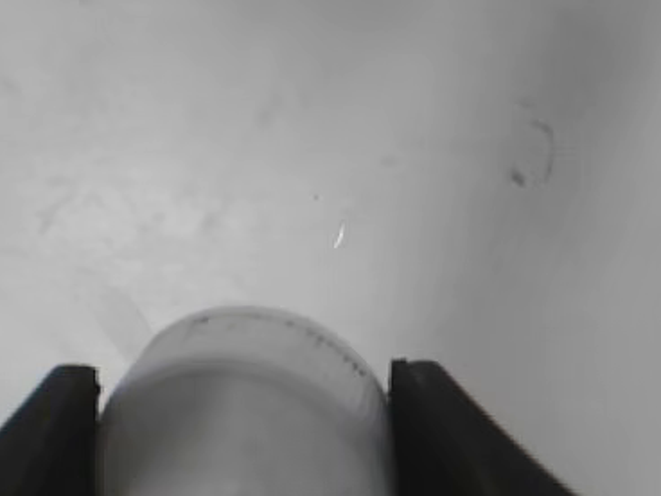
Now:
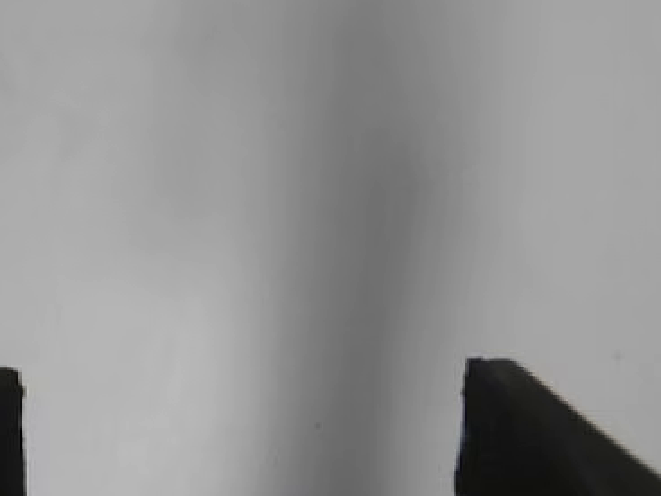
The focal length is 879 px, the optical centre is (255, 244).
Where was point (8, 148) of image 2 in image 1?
hidden
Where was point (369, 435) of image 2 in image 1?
out of view
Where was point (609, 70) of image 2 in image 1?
out of view
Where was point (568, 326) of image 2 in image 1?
out of view
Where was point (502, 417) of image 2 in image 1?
on the gripper
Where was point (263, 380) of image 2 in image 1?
out of view
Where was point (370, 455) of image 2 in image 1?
out of view
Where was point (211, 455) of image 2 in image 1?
out of view
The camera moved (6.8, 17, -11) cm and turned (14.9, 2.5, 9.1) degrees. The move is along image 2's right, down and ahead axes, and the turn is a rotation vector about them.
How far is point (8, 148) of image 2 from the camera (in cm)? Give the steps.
Match in image 1: hidden, so can't triangulate
Estimated depth ≈ 35.7 cm
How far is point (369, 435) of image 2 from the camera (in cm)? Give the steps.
Match in image 1: out of view, so can't triangulate
Estimated depth ≈ 36.7 cm
